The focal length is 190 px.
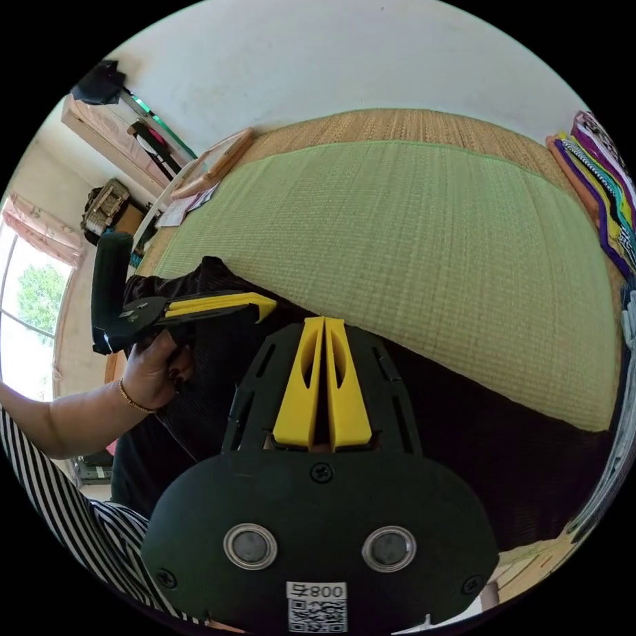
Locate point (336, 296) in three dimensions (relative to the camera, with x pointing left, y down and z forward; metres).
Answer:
(-0.029, -0.034, 0.303)

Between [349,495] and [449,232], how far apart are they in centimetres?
37.2

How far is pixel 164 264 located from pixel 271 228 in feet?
1.757

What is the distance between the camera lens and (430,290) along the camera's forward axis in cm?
25.3

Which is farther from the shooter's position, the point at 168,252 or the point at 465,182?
the point at 168,252

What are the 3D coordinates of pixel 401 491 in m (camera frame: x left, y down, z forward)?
(-0.023, 0.048, 0.037)

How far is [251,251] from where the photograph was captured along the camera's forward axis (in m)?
0.412

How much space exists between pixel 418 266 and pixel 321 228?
7.78 inches

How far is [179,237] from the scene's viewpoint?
626 mm

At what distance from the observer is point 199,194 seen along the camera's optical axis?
67.7 centimetres

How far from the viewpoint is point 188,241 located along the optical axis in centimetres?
57.3

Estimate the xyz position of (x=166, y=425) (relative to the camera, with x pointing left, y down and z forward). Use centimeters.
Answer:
(31.9, 22.0, 28.8)

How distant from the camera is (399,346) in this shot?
22.2 centimetres

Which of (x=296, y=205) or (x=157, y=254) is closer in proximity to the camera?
(x=296, y=205)

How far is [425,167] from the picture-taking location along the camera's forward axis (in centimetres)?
32.1

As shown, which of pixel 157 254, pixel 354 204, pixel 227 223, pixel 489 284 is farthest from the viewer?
pixel 157 254

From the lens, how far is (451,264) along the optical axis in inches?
9.90

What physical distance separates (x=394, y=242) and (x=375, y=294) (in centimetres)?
10.2

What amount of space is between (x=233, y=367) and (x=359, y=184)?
444mm

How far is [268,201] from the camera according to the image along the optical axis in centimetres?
45.1

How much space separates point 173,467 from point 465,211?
33.46 inches

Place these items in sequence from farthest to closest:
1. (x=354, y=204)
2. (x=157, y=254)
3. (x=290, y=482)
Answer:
(x=157, y=254)
(x=354, y=204)
(x=290, y=482)

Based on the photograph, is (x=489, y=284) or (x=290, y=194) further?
(x=290, y=194)
